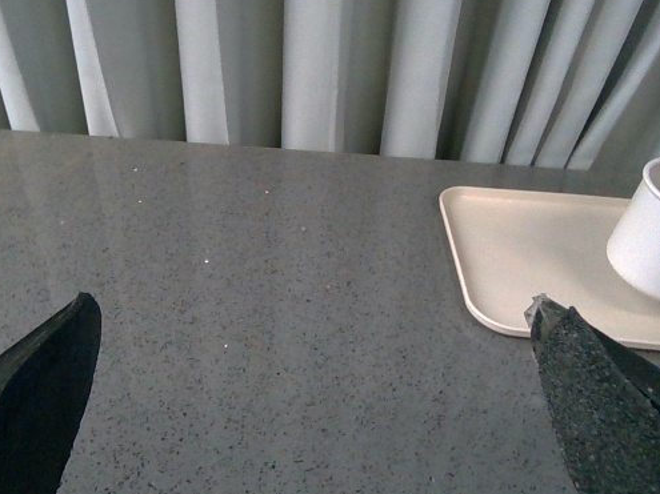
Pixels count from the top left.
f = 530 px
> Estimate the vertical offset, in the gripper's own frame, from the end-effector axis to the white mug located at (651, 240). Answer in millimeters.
Down by 147 millimeters.
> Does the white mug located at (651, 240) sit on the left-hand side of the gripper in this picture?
no
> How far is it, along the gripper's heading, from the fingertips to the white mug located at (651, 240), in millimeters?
242 millimeters.
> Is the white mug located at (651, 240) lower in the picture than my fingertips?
No.
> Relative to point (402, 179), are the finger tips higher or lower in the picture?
Lower.
